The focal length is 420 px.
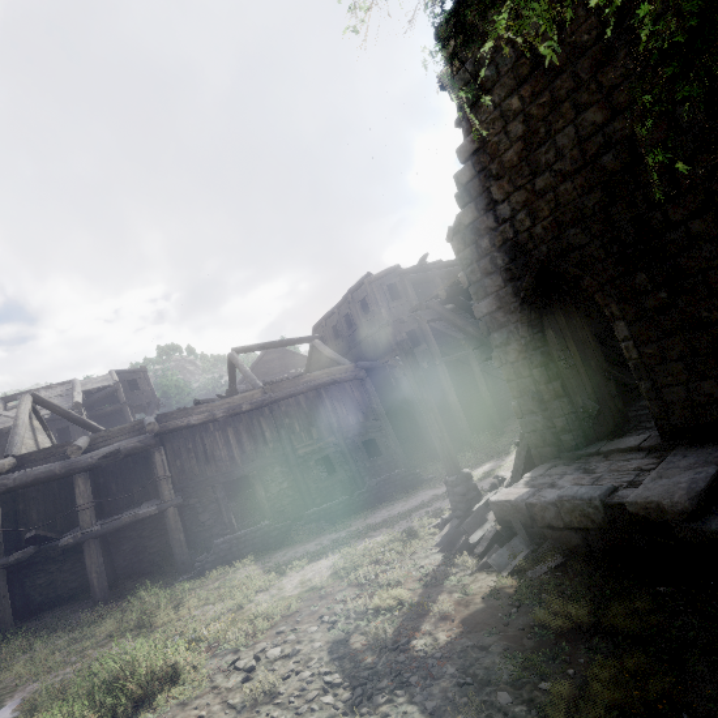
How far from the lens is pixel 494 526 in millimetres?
8187

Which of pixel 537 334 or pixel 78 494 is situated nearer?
pixel 537 334

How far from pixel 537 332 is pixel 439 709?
719 cm

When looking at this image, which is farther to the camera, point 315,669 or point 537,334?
point 537,334

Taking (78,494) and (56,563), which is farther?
(56,563)

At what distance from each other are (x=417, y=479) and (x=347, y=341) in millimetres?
11951

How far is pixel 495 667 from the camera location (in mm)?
4734

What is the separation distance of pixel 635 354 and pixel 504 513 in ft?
12.4

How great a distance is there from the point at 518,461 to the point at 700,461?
453cm

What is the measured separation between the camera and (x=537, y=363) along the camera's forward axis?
921 cm

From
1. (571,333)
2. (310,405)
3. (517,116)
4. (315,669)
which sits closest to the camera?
(315,669)

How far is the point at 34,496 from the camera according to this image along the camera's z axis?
14.2m

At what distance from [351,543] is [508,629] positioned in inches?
238

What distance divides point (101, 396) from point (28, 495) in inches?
676

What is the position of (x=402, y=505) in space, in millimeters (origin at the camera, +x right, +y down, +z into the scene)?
(1424, 4798, 13462)

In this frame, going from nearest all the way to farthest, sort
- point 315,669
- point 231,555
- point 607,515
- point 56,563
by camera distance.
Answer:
point 315,669 → point 607,515 → point 231,555 → point 56,563

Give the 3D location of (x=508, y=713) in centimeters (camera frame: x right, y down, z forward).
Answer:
(148, 351, 404)

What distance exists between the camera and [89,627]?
32.8 feet

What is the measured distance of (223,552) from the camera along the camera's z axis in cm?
1271

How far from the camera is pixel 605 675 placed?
4031 mm

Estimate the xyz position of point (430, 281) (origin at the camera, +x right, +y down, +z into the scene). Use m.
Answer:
(4.21, -4.55, 24.82)

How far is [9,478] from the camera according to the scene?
12.3 metres

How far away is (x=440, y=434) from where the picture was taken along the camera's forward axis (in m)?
10.2
